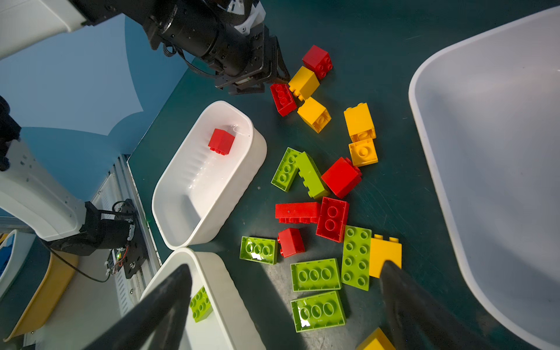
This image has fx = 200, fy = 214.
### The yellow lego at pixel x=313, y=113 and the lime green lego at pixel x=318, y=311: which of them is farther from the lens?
yellow lego

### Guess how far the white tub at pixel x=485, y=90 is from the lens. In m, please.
0.23

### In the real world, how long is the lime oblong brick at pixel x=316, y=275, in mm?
63

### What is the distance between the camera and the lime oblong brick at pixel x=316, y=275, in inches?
10

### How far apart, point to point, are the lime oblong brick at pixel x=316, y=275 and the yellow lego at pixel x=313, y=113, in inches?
8

